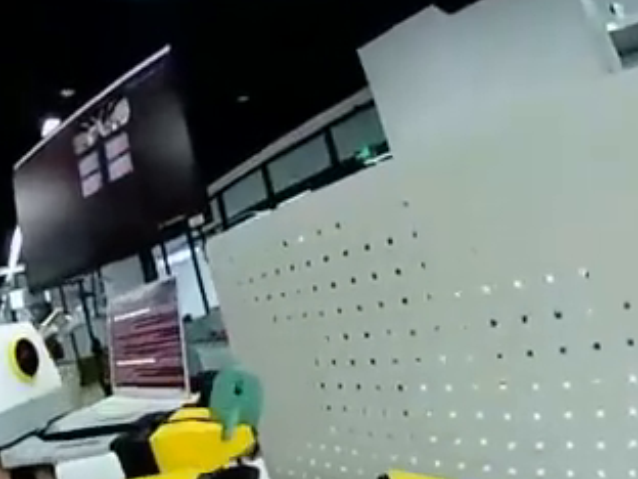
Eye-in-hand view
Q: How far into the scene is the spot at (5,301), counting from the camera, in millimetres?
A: 4585 mm.
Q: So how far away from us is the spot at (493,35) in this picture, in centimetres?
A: 249.9 cm.
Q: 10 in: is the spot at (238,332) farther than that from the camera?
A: Yep.
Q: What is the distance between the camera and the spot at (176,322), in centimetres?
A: 79.4 cm.
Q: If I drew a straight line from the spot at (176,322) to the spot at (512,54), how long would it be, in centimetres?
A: 264.0 cm.
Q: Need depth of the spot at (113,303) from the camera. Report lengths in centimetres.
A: 97.3 cm.
